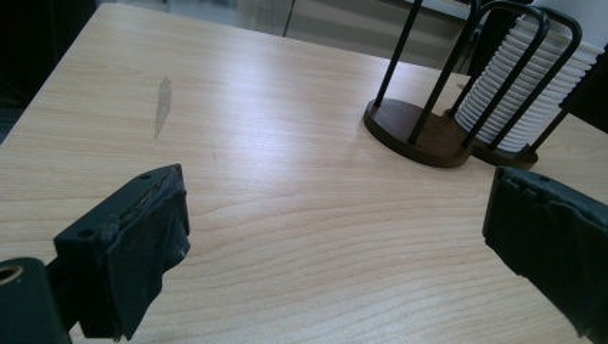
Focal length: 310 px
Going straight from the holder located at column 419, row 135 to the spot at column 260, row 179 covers 16.5 centimetres.
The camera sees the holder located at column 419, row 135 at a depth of 28.5 centimetres.
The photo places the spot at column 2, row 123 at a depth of 97.9 centimetres.
